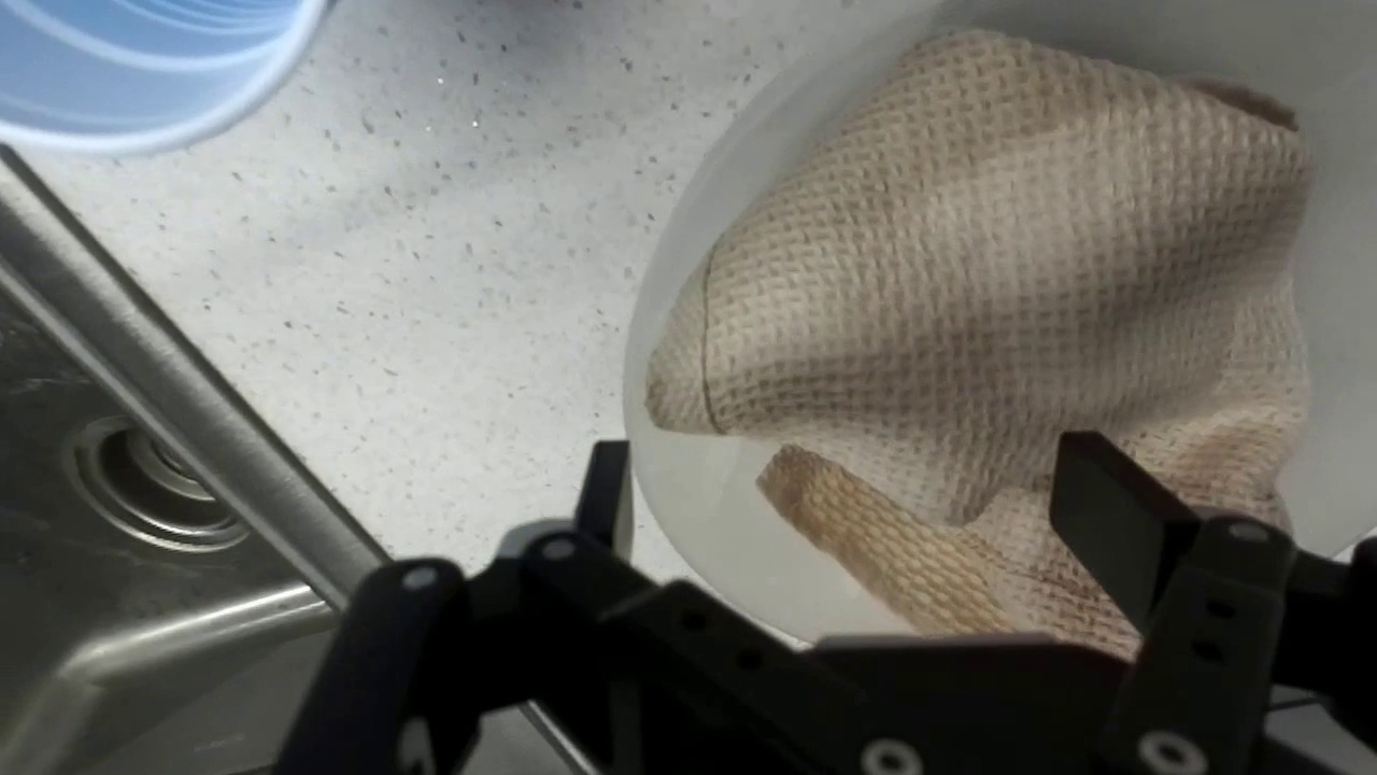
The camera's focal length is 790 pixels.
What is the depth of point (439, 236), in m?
0.257
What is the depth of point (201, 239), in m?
0.259
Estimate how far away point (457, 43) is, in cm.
22.2
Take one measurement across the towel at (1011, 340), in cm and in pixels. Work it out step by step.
Actual span ≈ 17.3 cm
Opposite edges: (679, 292), (1308, 383)
Span in pixels = √((1308 - 679)² + (383 - 292)²) = 636 px
